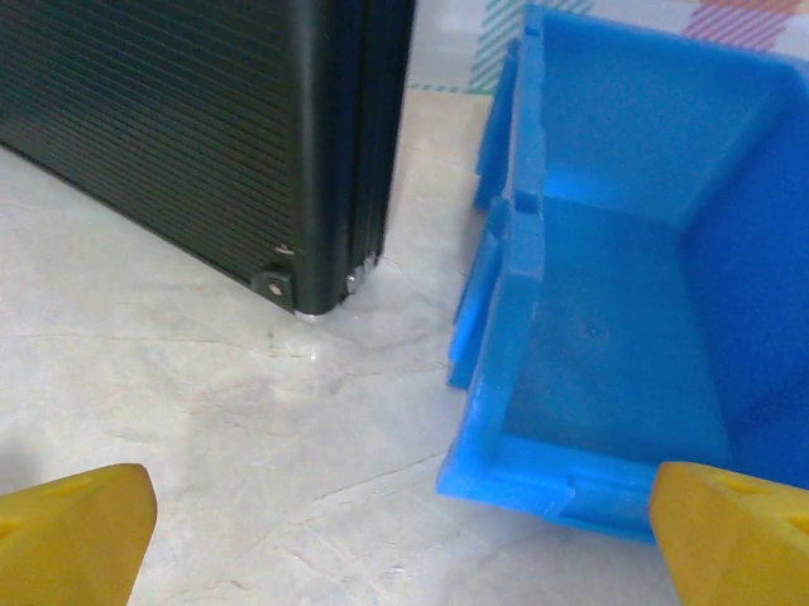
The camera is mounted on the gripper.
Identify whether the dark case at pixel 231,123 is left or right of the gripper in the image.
left
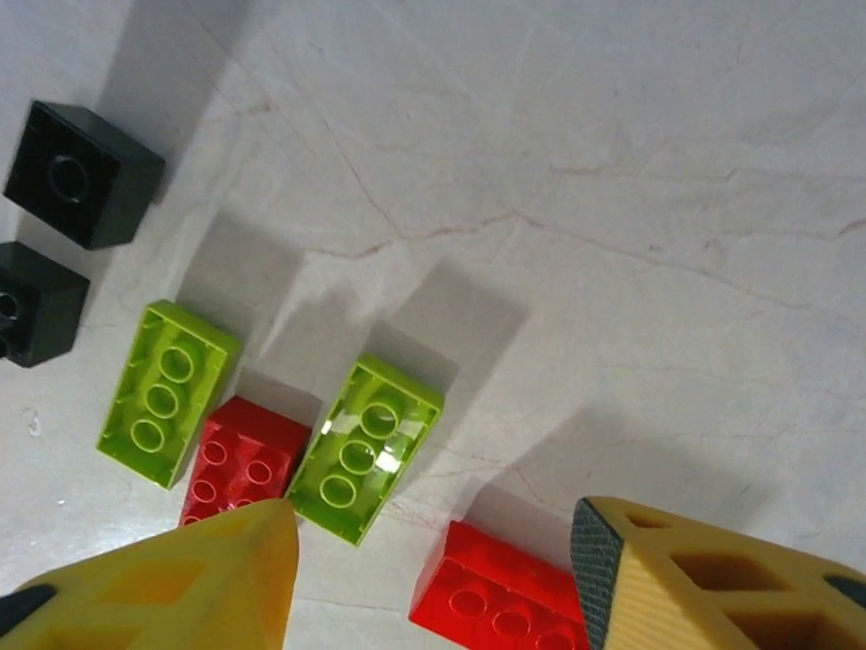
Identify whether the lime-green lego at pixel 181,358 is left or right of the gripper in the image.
left
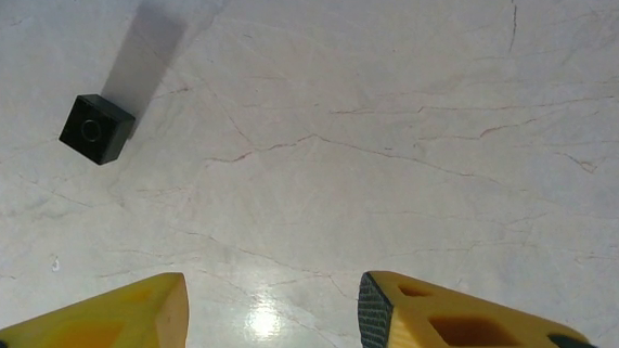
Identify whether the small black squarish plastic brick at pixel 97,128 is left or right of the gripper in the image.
left
